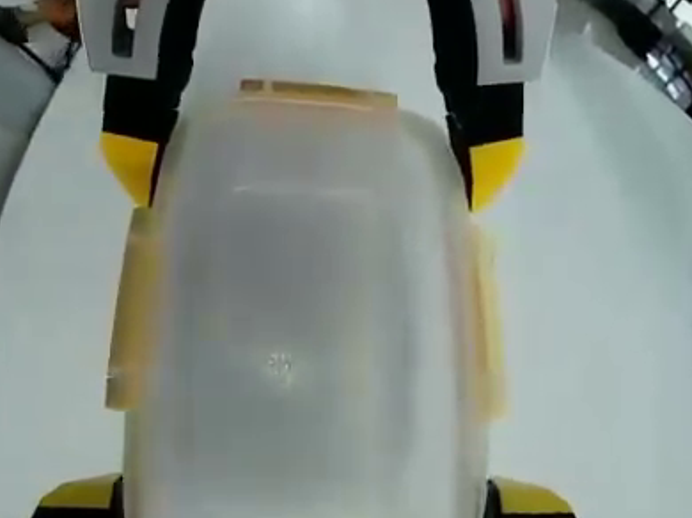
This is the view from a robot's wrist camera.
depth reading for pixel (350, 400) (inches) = 4
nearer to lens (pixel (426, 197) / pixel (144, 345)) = pixel (144, 345)
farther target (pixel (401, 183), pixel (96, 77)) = pixel (96, 77)
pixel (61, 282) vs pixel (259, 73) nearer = pixel (61, 282)
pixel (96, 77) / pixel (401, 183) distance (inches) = 10
